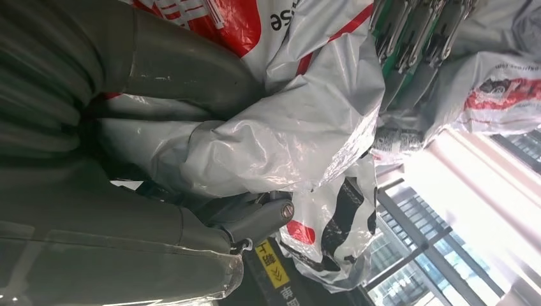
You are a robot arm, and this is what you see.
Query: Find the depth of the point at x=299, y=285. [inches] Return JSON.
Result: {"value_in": 11.0}
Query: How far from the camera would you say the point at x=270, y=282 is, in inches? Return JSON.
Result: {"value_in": 10.9}
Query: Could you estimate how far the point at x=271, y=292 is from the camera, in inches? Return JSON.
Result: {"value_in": 10.6}
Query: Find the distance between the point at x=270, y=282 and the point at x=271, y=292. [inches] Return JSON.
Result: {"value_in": 0.4}
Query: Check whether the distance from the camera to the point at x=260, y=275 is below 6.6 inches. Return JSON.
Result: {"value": false}
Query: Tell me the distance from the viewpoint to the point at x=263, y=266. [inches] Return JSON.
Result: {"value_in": 11.2}
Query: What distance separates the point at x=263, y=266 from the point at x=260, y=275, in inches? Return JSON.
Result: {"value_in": 0.4}
